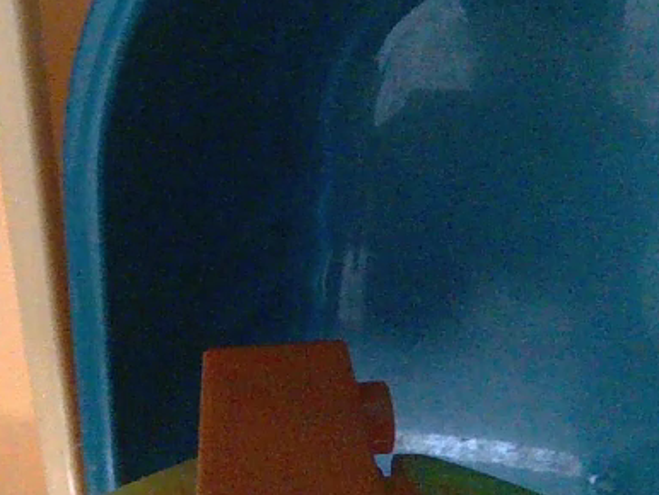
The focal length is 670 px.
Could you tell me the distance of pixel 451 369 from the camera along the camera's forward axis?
0.144 metres

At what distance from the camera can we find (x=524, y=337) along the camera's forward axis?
13.7 centimetres

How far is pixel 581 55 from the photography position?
0.116 m

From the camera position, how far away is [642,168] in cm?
12.0

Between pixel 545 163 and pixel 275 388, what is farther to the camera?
pixel 545 163

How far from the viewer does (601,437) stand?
14.0cm

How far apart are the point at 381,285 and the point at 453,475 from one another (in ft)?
0.202

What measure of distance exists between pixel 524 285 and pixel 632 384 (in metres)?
0.029

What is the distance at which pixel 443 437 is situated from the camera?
0.491 ft

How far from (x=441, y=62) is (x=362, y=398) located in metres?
0.065

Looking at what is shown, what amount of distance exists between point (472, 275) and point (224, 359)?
0.060 meters

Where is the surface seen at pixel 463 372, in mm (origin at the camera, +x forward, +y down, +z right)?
(143, 27, 28)

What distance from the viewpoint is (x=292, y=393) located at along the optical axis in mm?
89

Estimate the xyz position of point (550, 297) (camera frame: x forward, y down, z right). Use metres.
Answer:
(0.133, 0.010, 0.043)

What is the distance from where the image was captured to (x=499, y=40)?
0.118 meters

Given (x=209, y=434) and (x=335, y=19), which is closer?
(x=209, y=434)

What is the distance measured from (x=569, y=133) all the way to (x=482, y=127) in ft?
0.050

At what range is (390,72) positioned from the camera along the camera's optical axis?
12.5 centimetres

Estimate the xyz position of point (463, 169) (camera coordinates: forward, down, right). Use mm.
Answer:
(128, -15, 25)

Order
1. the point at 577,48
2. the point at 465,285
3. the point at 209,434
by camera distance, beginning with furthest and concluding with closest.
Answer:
the point at 465,285 → the point at 577,48 → the point at 209,434

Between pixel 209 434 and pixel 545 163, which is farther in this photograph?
pixel 545 163

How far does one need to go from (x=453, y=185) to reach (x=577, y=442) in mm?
61

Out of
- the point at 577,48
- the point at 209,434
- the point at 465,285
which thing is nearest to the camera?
the point at 209,434
